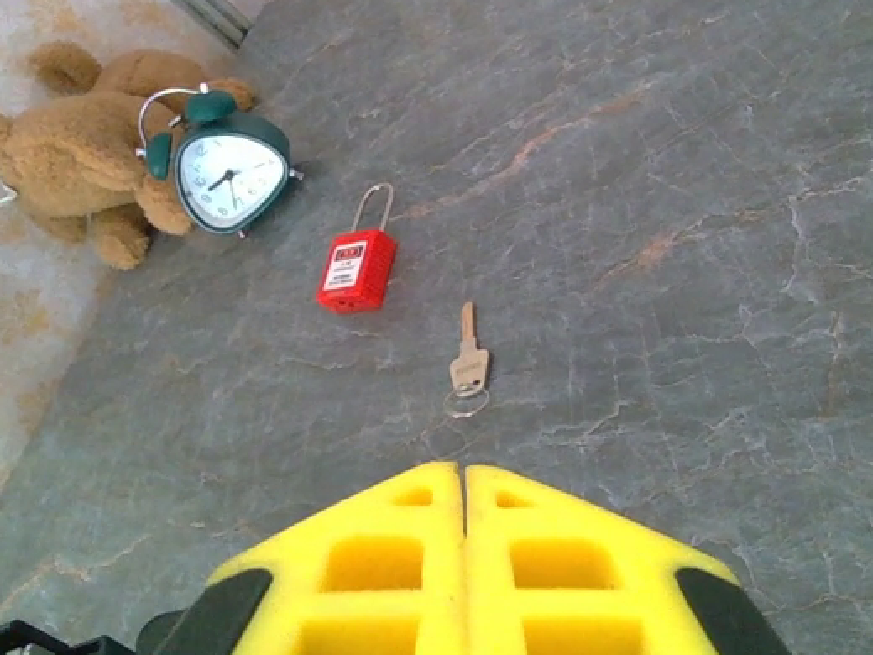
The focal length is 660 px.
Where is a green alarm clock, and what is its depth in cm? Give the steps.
Location: (230, 165)
Endpoints: (176, 186), (250, 113)
Apparent size = √((250 − 176)² + (186 − 113)²) = 104 px
True size ≈ 7.7 cm
Distance = focal length × true size ÷ apparent size = 660 × 7.7 ÷ 104 = 48.9 cm
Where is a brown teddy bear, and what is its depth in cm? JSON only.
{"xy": [73, 172], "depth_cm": 53.3}
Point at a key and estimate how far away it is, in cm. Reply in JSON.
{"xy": [469, 370], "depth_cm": 32.6}
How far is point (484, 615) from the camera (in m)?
0.057
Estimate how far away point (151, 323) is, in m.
0.546
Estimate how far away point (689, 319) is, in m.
0.276
